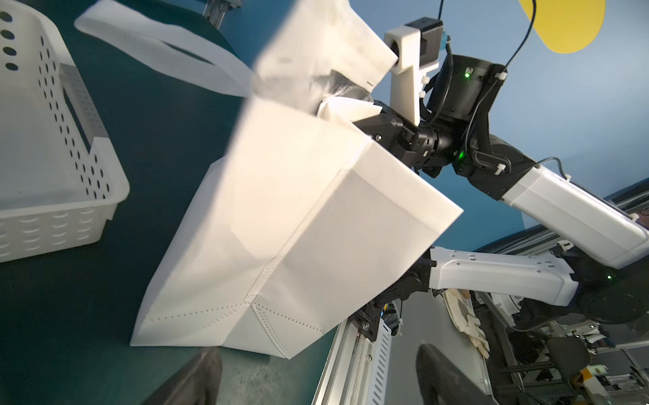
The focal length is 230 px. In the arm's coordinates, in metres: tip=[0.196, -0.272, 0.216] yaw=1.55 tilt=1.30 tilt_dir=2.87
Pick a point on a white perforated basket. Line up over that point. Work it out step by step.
White perforated basket: at (64, 183)
Spot straight below the gripper: (175, 394)
Offset right in the image: about -0.166 m
Offset up in the image: about 0.150 m
Image right, in the arm's axes = (cos(yaw), sin(yaw)) = (cos(1.55), sin(1.55)) = (0.021, 1.000)
Image up, in the arm's axes = (-sin(yaw), cos(yaw)) = (-1.000, 0.021)
Move = offset right * image right + offset up * image up = -0.166 * (0.021, 1.000) + 0.150 * (-1.000, 0.021) = (-0.153, -0.163) m
Goal = tip + move = (0.196, -0.272) + (-0.153, -0.163) = (0.043, -0.435) m
Length of the move = sqrt((-0.153)^2 + (-0.163)^2) = 0.224 m
Lined up before the move (within 0.02 m)? 0.224 >= 0.02, so no
